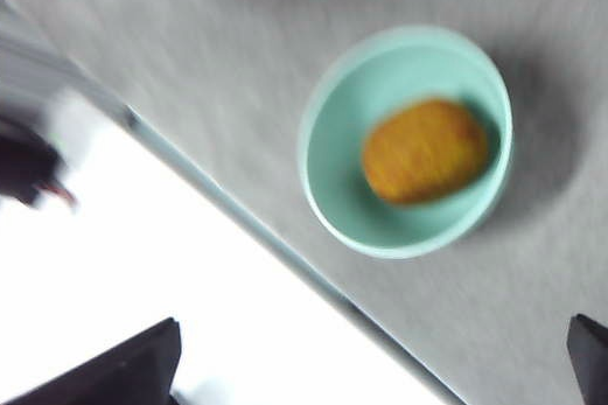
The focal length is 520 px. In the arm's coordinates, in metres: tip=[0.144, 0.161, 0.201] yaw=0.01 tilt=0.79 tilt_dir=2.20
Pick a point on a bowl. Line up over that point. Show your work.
Bowl: at (403, 67)
Spot straight below the gripper: (548, 339)
Gap right in the image: about -0.061 m
Gap up in the image: about 0.152 m
Image right, in the arm's axes = (cos(yaw), sin(yaw)) = (cos(0.01), sin(0.01)) = (1.000, 0.010)
Image up, in the arm's axes = (-sin(yaw), cos(yaw)) = (-0.010, 1.000)
Move = gap right * image right + gap up * image up = -0.061 * (1.000, 0.010) + 0.152 * (-0.010, 1.000) = (-0.063, 0.151) m
Goal = tip + move = (0.144, 0.161) + (-0.063, 0.151) = (0.081, 0.312) m
Length of the move = sqrt((-0.063)^2 + 0.151^2) = 0.164 m
Lined up before the move (within 0.02 m)? 0.164 >= 0.02, so no
